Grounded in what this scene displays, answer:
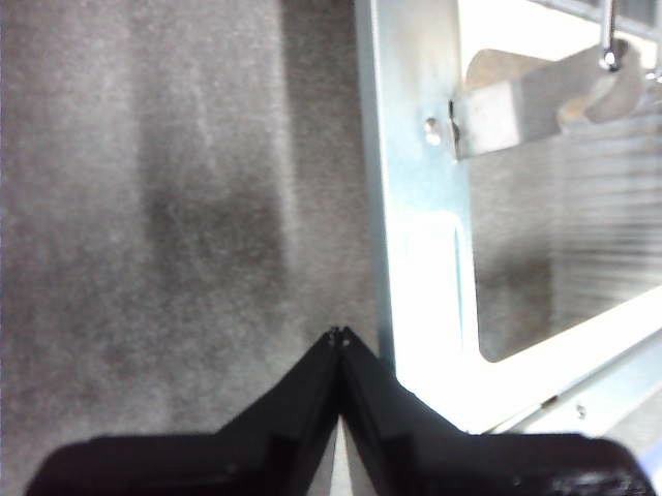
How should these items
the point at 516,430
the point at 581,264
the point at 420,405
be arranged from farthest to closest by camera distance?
the point at 581,264
the point at 516,430
the point at 420,405

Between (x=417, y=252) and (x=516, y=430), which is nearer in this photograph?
(x=417, y=252)

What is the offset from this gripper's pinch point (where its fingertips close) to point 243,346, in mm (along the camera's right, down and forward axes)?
(-29, -1, 13)

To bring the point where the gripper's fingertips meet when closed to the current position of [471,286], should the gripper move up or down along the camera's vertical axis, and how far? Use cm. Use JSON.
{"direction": "up", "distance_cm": 2.0}

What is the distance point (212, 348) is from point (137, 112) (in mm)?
65

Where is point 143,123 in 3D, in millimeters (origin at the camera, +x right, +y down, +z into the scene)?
(-48, -31, 117)

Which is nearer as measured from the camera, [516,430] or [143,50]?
[143,50]

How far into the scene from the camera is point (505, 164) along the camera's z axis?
0.203 m

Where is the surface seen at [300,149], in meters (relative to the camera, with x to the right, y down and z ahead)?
(-0.012, -0.031, 0.144)

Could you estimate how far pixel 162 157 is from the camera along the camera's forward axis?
12.0 centimetres

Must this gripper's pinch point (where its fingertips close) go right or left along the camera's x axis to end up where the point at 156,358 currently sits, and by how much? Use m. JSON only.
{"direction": "left", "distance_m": 0.048}

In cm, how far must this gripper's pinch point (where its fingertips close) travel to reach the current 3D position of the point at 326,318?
3.1

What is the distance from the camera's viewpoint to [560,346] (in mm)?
157

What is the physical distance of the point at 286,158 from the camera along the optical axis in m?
0.141

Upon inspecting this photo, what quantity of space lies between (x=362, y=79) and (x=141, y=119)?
0.181 feet

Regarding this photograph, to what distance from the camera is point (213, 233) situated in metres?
0.129

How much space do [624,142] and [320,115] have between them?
0.206m

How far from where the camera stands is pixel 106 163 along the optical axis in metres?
0.112

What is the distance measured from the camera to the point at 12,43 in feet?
0.329

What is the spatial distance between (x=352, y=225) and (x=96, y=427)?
0.092m

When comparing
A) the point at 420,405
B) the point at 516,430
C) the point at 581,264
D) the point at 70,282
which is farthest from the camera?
the point at 581,264

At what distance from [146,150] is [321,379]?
0.233 ft

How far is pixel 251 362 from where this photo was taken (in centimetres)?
13.8

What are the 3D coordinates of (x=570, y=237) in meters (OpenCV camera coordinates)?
(0.117, -0.006, 0.238)

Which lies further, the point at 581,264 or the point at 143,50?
the point at 581,264

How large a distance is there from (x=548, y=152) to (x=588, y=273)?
0.070 m

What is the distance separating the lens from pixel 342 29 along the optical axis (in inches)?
5.92
